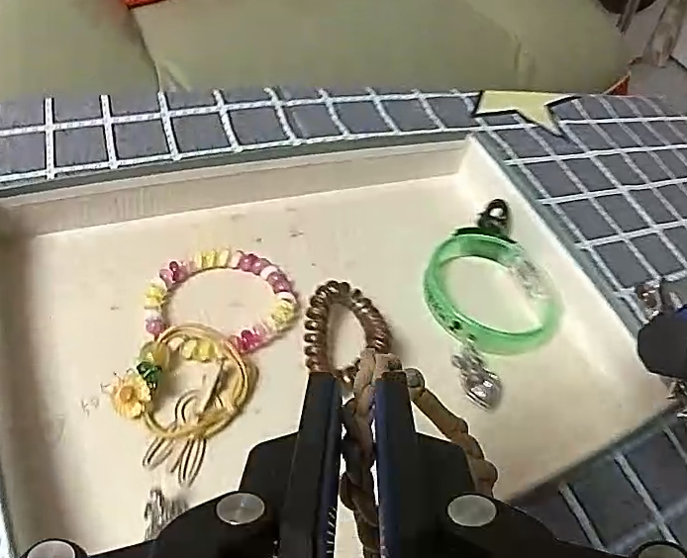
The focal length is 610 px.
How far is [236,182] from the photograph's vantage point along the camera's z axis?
32.4cm

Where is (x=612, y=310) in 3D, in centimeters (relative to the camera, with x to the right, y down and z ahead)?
(14.0, 1.8, 29.8)

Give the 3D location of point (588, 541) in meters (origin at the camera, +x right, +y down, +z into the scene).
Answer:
(0.108, 0.119, 0.240)

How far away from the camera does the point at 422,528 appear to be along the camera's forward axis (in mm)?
80

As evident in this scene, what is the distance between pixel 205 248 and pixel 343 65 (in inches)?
16.87

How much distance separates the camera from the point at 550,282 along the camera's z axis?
0.333 m

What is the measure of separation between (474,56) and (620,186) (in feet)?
1.210

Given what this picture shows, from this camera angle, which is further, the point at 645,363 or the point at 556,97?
the point at 556,97

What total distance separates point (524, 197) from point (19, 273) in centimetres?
28.0

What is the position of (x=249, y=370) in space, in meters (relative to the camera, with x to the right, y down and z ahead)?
(-0.041, 0.040, 0.264)

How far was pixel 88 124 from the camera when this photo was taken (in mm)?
362

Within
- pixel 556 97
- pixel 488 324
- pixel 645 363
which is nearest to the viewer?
pixel 645 363

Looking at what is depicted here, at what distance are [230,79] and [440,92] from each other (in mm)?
247

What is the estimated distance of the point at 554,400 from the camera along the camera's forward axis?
28.8 cm

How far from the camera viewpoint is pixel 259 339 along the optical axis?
0.271 metres

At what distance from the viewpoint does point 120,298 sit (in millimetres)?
276

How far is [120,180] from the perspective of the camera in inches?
11.44

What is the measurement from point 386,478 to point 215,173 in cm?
24.9

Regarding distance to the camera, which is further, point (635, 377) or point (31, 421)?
point (635, 377)

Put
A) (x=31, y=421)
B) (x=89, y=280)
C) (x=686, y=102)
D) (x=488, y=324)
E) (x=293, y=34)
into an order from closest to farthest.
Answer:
1. (x=31, y=421)
2. (x=89, y=280)
3. (x=488, y=324)
4. (x=293, y=34)
5. (x=686, y=102)

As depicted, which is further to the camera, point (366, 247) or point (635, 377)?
point (366, 247)

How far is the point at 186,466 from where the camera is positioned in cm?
22.9
